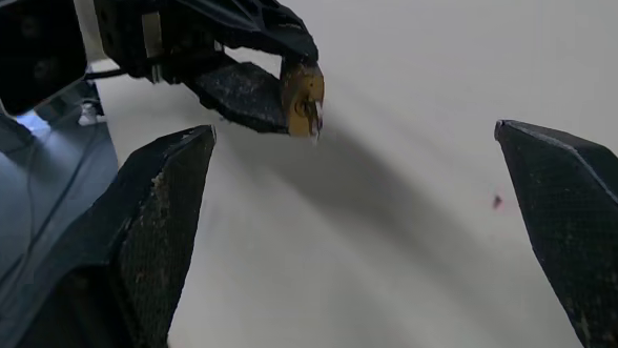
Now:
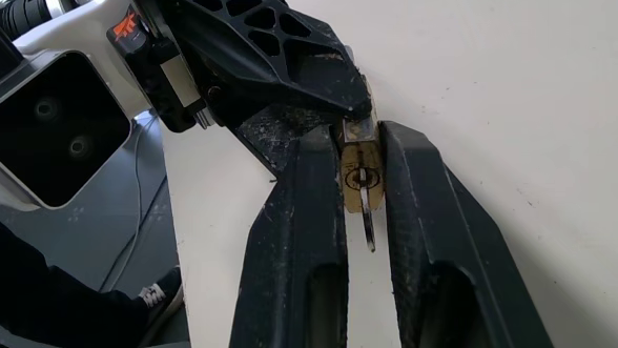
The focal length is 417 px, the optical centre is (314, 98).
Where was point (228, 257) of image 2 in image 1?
hidden
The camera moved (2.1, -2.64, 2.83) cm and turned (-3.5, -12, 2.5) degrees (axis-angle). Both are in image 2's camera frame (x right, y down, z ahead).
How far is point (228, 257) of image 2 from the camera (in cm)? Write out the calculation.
Match in image 1: hidden, so can't triangulate
Depth ≈ 22.7 cm
